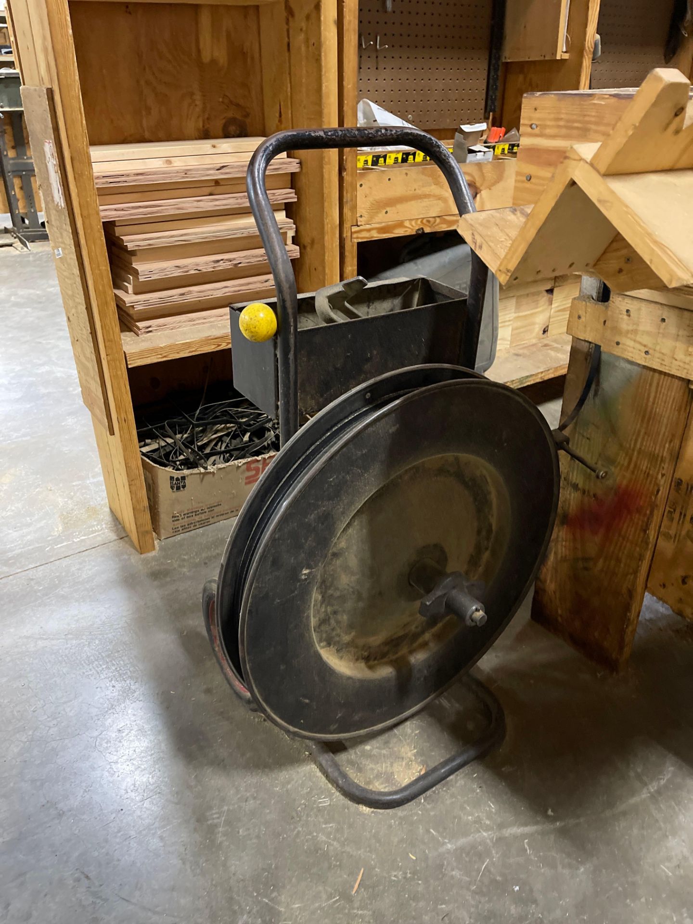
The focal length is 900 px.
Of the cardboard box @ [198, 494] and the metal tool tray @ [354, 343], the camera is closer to the metal tool tray.
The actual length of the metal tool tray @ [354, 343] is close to 0.36 m.
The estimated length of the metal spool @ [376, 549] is 0.60 m.
